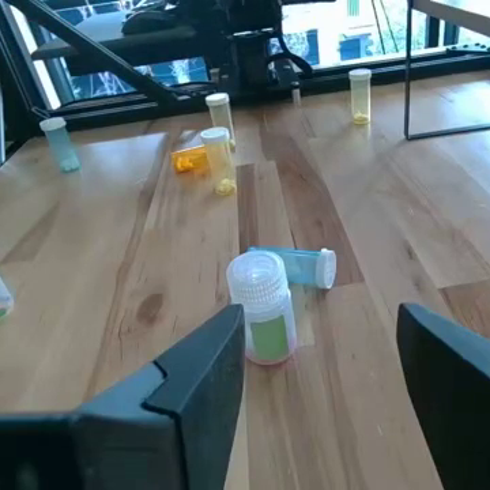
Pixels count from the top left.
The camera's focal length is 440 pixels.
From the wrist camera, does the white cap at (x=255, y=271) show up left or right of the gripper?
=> Left
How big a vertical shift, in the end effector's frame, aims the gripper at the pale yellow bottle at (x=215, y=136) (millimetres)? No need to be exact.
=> Up 7mm
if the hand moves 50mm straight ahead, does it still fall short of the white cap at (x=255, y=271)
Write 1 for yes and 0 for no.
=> 1
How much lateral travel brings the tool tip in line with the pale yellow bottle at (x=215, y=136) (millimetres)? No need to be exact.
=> Left 76mm
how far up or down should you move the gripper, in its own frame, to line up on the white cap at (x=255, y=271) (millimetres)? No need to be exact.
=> Down 38mm
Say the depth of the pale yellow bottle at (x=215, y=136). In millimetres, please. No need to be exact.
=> 408mm
